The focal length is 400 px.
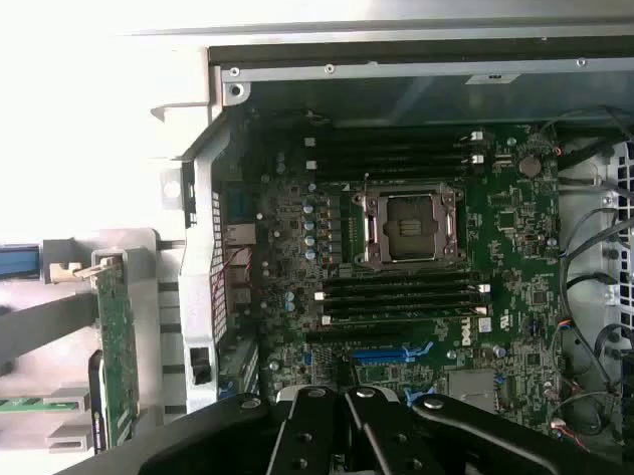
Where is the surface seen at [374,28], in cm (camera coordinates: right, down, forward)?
(5.4, -19.6, 37.1)

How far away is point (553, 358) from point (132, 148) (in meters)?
0.438

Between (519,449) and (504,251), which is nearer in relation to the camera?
(519,449)

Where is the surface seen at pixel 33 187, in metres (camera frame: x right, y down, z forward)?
(-0.268, -0.047, 0.369)

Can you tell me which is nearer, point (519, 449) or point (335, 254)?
point (519, 449)

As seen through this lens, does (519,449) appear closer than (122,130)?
Yes

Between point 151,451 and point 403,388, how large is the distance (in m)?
0.323

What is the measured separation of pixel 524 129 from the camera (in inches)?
14.29

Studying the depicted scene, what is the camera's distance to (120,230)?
1.205 feet

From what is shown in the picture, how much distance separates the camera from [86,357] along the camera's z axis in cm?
36.8

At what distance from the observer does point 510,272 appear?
0.366m

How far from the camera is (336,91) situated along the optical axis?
10.32 inches

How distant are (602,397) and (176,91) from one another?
1.388ft

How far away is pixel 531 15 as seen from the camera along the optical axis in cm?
37.0

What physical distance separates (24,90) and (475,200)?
432 mm

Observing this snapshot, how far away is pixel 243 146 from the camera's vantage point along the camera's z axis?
0.290 metres

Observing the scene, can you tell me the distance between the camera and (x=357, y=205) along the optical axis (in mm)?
359
